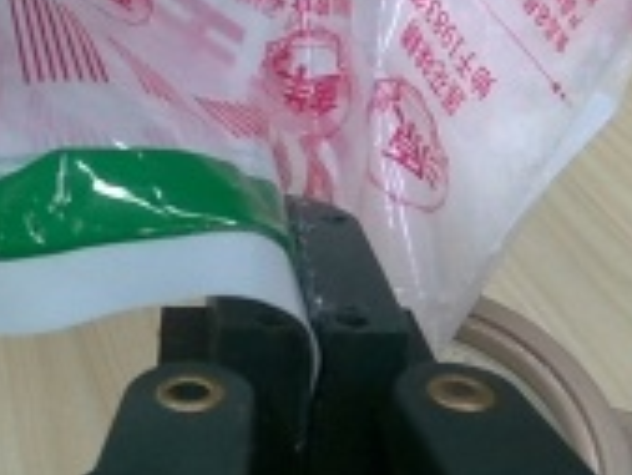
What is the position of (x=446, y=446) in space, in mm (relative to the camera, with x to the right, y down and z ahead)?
(10, 17, 69)

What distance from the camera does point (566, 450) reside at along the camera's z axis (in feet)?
0.23

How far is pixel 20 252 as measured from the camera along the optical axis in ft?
0.34

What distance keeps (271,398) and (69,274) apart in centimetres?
2.7

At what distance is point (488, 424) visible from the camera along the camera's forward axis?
0.07 meters

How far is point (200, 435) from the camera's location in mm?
67

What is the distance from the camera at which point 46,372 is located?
26.6 centimetres

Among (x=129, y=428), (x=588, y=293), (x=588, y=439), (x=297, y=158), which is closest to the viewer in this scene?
(x=129, y=428)

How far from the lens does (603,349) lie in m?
0.29

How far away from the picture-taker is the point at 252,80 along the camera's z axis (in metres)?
0.14

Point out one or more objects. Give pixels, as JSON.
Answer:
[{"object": "green strip", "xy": [87, 200]}]

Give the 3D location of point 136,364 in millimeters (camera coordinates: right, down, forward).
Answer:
(-61, 43, 269)

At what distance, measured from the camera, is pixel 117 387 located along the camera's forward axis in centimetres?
26.4

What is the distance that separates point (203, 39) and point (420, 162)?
4.2cm

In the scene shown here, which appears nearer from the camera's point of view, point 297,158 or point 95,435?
point 297,158

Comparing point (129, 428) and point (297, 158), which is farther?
point (297, 158)

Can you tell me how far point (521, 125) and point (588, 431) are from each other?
64 mm
